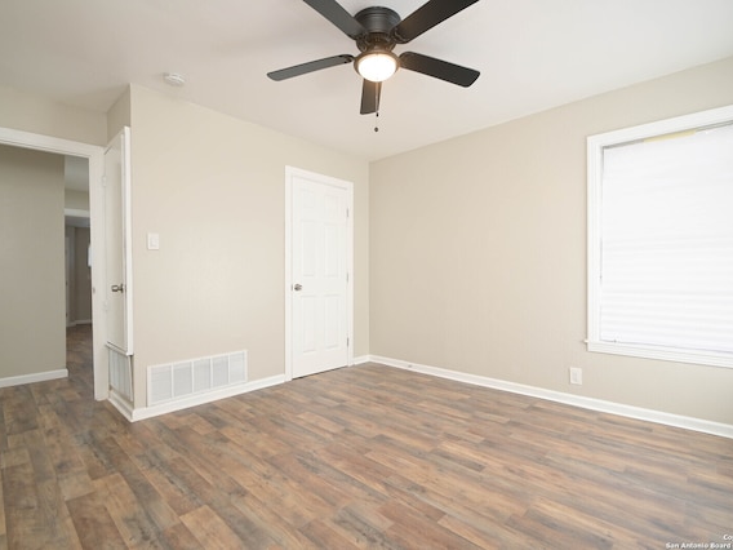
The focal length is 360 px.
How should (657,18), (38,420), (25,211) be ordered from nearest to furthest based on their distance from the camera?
(657,18)
(38,420)
(25,211)

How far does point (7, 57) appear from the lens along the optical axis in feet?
7.99

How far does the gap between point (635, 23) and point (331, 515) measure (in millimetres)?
3222

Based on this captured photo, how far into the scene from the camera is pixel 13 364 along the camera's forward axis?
146 inches

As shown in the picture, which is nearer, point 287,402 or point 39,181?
point 287,402

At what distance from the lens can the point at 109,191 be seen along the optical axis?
3.16 metres

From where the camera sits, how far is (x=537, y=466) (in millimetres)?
2121

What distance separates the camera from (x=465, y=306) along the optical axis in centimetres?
384

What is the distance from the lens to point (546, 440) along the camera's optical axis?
245 centimetres

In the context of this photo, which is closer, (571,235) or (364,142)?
(571,235)

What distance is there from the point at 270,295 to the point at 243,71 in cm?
204

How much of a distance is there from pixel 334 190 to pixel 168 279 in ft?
7.10

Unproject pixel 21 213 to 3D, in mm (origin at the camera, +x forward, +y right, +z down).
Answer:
(3803, -3701, -658)

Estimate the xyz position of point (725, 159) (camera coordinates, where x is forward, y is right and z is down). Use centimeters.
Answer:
(252, 254, -82)

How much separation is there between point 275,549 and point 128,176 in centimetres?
278

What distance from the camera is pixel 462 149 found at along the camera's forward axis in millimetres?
3845

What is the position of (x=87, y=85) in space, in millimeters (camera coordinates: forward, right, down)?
(2800, -2205, -1492)

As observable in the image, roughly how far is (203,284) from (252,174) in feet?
3.93

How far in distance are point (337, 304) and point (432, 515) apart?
2.91m

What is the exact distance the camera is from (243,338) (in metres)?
3.50

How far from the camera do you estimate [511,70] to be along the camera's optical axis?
262 cm

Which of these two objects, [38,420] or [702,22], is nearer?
[702,22]

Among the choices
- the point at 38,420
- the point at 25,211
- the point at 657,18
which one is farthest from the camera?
the point at 25,211
